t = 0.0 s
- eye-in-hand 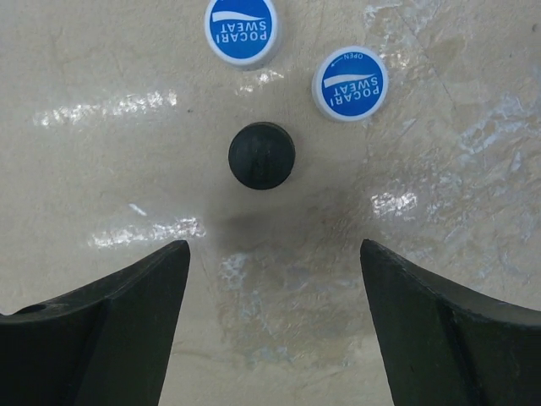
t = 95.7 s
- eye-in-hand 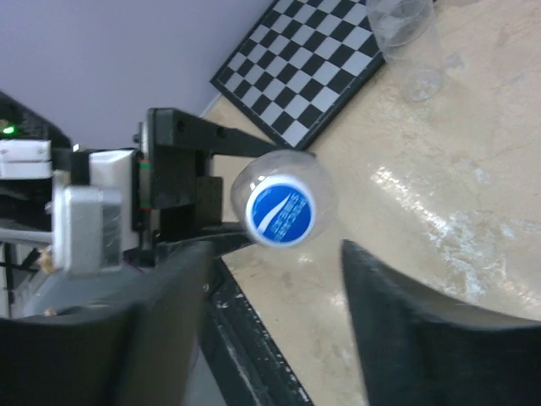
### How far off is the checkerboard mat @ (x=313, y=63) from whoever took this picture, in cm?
It's 56.1 cm away.

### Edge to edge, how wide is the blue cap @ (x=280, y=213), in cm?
2.8 cm, roughly.

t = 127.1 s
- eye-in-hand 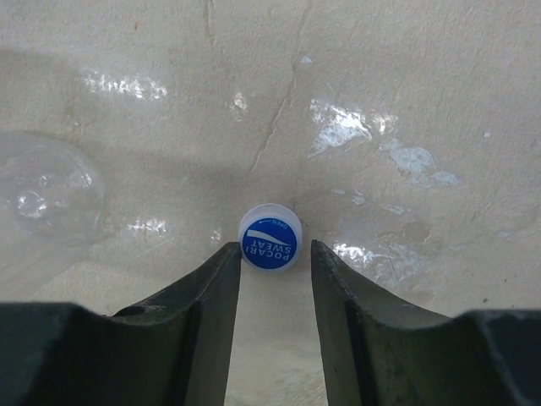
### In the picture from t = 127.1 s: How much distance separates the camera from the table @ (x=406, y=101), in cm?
14.8 cm or so.

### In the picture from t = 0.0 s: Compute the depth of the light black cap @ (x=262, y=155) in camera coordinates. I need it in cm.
That's 14.7 cm.

